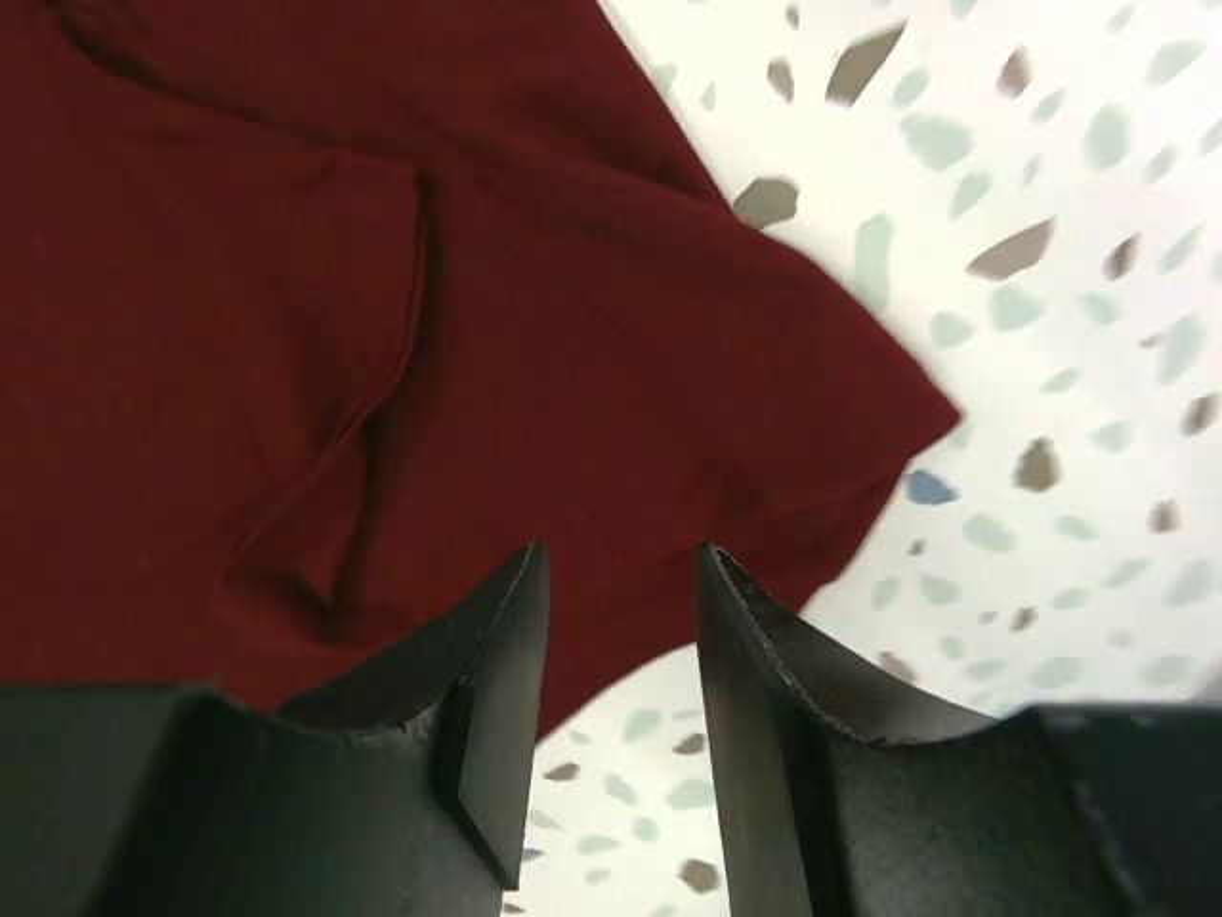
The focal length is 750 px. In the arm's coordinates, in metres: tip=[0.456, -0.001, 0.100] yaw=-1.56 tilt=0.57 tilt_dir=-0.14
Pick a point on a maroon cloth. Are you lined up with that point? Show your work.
Maroon cloth: pixel (384, 295)
Spot straight below the gripper: (595, 441)
Offset right in the picture ≈ -0.060 m
Offset up in the picture ≈ 0.046 m
Picture right, in the arm's axes = (cos(yaw), sin(yaw)) = (cos(-1.56), sin(-1.56)) = (0.011, -1.000)
Picture up, in the arm's axes = (-sin(yaw), cos(yaw)) = (1.000, 0.011)
Move = offset right × picture right + offset up × picture up = -0.060 × (0.011, -1.000) + 0.046 × (1.000, 0.011) = (0.045, 0.061) m
Goal = tip + move = (0.456, -0.001) + (0.045, 0.061) = (0.501, 0.060) m
Distance to move = √(0.045² + 0.061²) = 0.076 m
Lined up (within 0.02 m)? 0.076 ≥ 0.02, so no
